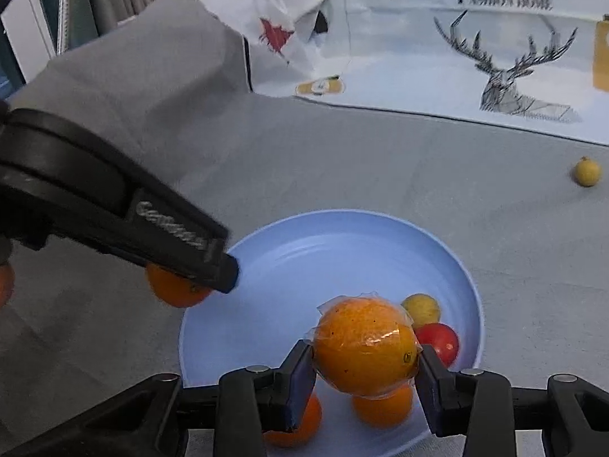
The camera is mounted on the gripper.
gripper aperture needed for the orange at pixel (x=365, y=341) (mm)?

Something like 33 millimetres.

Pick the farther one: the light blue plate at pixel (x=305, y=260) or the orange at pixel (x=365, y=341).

Farther: the light blue plate

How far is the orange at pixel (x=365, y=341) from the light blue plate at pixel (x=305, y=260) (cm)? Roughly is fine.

About 20 centimetres apart.

